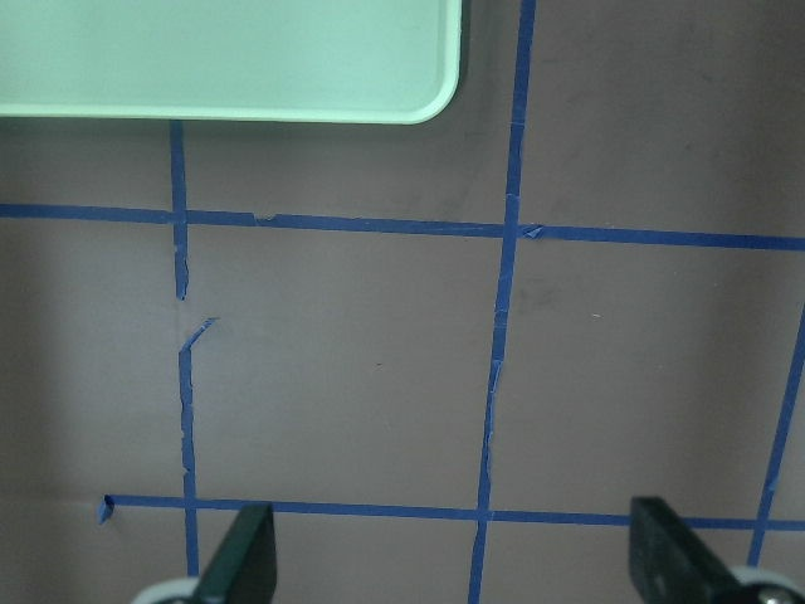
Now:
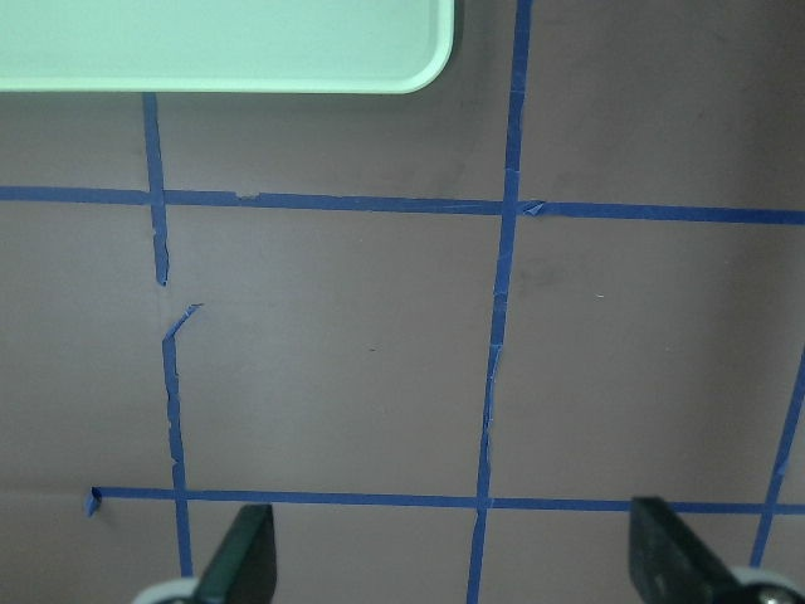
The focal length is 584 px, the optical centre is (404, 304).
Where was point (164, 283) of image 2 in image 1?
[183, 298]
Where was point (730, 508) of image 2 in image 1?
[723, 524]
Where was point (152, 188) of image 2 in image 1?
[176, 208]
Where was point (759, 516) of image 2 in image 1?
[751, 532]
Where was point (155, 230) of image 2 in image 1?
[176, 248]
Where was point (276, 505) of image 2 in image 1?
[281, 512]
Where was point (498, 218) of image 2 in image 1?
[500, 240]
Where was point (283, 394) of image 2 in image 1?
[293, 406]
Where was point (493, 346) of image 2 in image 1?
[494, 362]
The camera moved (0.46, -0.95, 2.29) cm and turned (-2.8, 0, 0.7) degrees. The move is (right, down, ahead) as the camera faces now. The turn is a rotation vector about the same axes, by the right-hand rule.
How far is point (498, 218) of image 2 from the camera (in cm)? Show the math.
Match in image 1: (500, 240)
Lens distortion: small
Without the rotation = (500, 240) rotated by (2.8, 0, -0.7) degrees = (500, 210)
Shift in y = 210 - 218 = -8 px, too small to triangulate
Depth: about 40.4 cm
